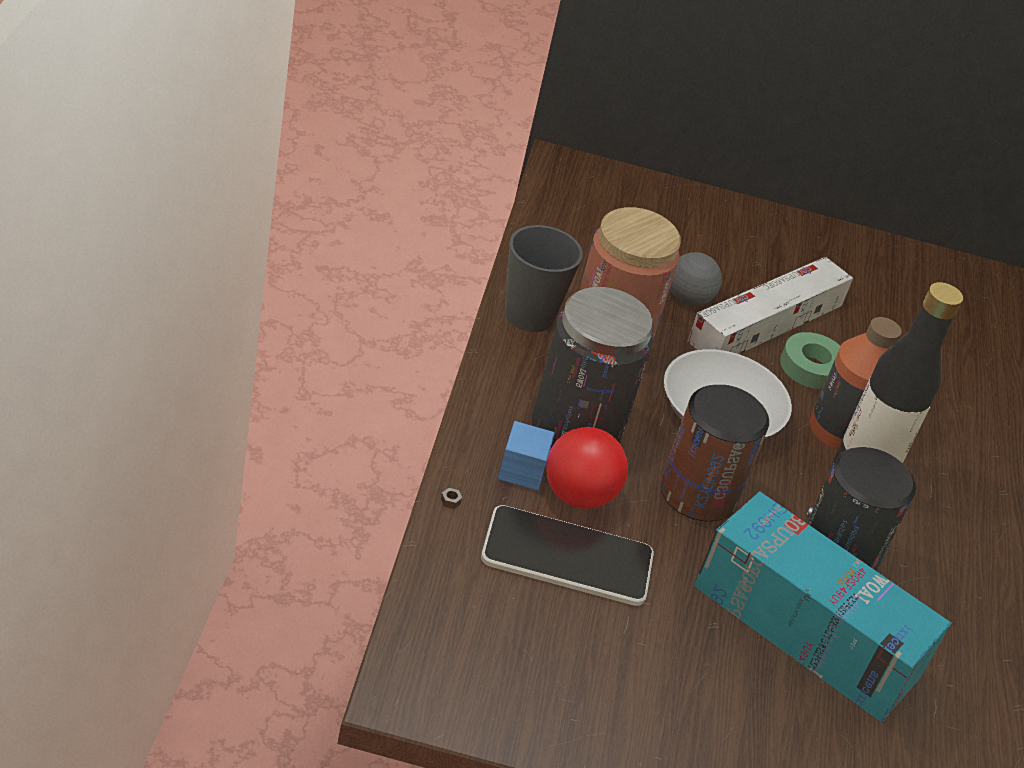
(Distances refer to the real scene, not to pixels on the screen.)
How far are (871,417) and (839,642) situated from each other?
246 millimetres

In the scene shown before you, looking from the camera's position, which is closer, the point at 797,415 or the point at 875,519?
the point at 875,519

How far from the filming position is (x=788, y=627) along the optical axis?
4.494 feet

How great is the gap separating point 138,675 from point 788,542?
3.139ft

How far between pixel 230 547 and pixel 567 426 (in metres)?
1.07

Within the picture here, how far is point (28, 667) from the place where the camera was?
1.48m

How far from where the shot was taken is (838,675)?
53.40 inches

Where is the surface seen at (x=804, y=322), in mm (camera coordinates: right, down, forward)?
(312, -66, 1733)

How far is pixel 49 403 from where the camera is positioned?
1.33m

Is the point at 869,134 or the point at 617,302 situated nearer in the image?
the point at 617,302

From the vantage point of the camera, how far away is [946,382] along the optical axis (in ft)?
5.60

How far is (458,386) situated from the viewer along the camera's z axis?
155.9cm

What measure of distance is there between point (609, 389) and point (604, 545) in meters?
0.14

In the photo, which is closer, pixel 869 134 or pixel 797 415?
pixel 797 415

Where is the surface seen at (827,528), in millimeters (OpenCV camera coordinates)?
(277, 127, 1425)

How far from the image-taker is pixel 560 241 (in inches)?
64.19

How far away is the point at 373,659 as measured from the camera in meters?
1.30
